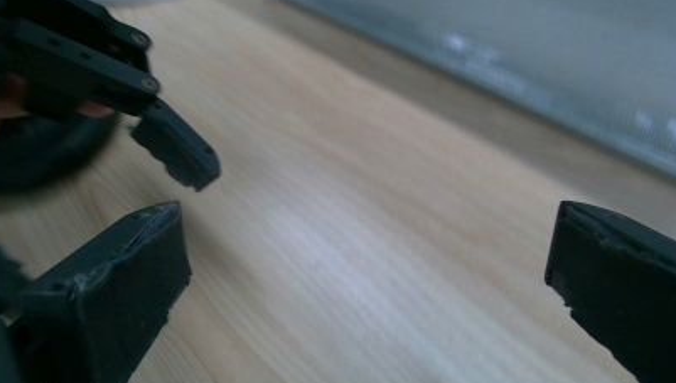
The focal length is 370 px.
Q: how about the rack at <520, 58>, is it farther than 21 cm from the camera
(Y/N)
A: Y
Q: What depth would a depth sensor at the camera report for the spot at pixel <633, 86>?
A: Approximately 25.2 cm
Q: distance from camera to the spot at pixel <456, 85>?
A: Approximately 27.2 cm
Q: Work out how far the spot at pixel <214, 377> is from the camera's viewpoint.
A: Approximately 16.6 cm
Q: What is the distance between the rack at <520, 58> and the spot at pixel <547, 341>, measured point to point?
A: Approximately 20.9 cm
Q: Let me know whether the spot at pixel <449, 56> is farther from the camera than 50 cm. (Y/N)
A: N
Q: How much farther off is the spot at pixel <307, 183> than the spot at pixel <547, 341>?
A: Approximately 6.3 cm
